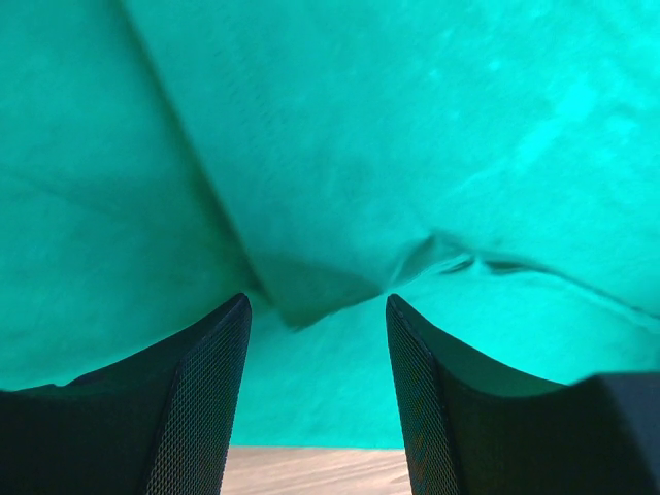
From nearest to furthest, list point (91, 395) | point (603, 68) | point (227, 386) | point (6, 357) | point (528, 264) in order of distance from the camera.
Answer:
point (91, 395)
point (227, 386)
point (6, 357)
point (603, 68)
point (528, 264)

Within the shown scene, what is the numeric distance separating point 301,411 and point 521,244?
13.7cm

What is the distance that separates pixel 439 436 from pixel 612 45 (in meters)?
0.186

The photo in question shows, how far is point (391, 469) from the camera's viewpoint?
24.7 centimetres

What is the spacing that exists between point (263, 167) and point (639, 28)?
173 millimetres

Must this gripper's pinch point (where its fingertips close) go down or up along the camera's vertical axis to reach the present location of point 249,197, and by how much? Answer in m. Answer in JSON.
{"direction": "up", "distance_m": 0.038}

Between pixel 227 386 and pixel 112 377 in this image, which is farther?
pixel 227 386

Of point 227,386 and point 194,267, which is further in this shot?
point 194,267

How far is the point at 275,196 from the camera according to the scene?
14.6 centimetres

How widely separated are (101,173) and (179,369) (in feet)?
0.245

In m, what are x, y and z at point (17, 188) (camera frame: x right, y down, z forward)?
(-0.092, -0.019, 0.116)

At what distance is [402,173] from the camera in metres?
0.161

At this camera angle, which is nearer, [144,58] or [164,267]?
[144,58]

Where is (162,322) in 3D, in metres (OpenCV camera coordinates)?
(-0.064, 0.026, 0.151)

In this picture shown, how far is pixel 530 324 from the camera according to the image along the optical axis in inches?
9.16

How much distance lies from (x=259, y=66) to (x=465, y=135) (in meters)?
0.087

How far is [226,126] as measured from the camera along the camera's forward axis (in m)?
0.130

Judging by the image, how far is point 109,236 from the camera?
131 mm

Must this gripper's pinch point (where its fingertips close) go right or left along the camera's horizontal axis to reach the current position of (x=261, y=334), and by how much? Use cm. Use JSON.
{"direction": "left", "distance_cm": 2.4}

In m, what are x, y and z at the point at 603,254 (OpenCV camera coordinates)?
(0.156, 0.001, 0.230)

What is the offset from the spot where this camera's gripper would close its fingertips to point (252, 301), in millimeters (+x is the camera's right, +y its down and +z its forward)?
(-26, 1, 12)

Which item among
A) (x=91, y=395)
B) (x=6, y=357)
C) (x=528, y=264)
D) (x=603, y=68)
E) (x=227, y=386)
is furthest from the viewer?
(x=528, y=264)

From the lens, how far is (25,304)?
0.130 m

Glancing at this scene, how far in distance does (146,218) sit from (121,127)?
0.029 metres

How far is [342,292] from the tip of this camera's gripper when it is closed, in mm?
29

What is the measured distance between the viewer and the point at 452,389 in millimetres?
67

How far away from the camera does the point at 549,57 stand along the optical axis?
0.162 m
